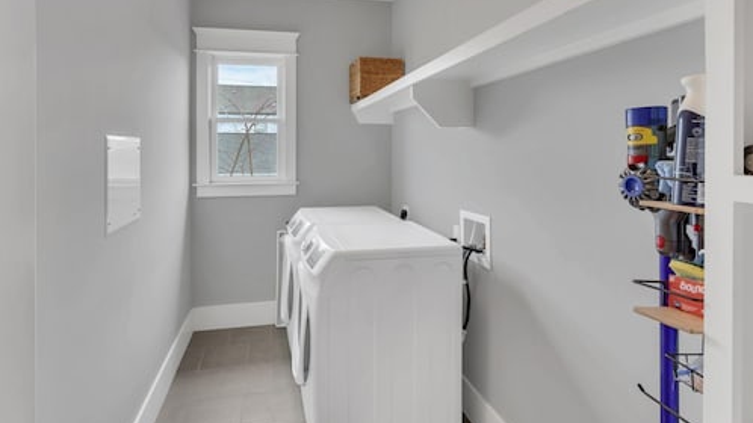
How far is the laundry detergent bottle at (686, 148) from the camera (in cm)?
70.0
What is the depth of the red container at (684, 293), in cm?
75.3
